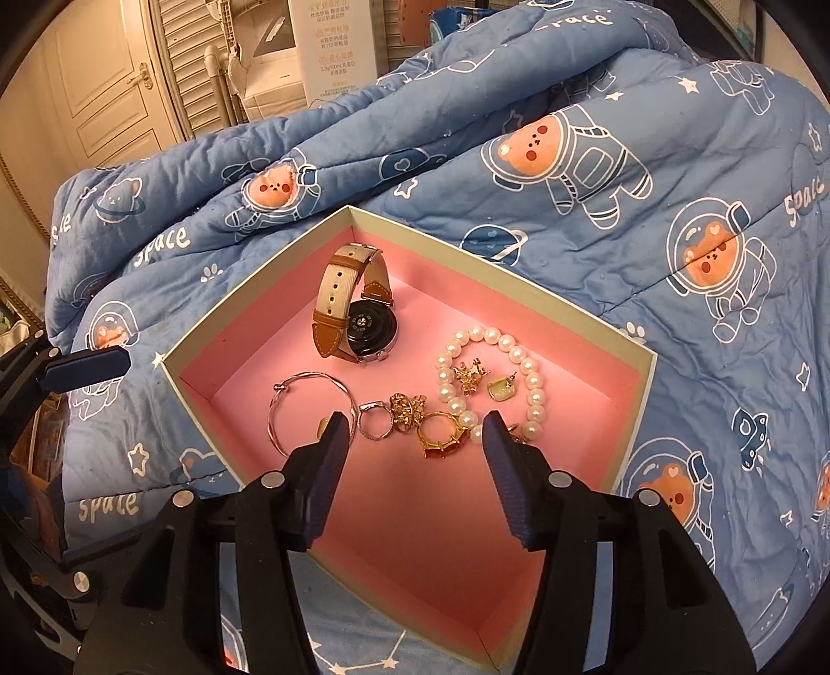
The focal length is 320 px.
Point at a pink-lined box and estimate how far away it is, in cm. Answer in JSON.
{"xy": [416, 537], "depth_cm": 12.5}
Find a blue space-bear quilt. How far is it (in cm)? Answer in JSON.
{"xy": [563, 142], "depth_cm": 15.6}
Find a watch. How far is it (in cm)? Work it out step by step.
Location: (358, 331)
Endpoints: (351, 362), (362, 244)
Span in the image = √((362 − 351)² + (362 − 244)²) = 119 px
True span ≈ 6.1 cm
Depth = focal length × true span ÷ span in the image = 320 × 6.1 ÷ 119 = 16.4 cm
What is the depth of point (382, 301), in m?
0.19
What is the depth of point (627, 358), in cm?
13.1
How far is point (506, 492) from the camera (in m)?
0.09
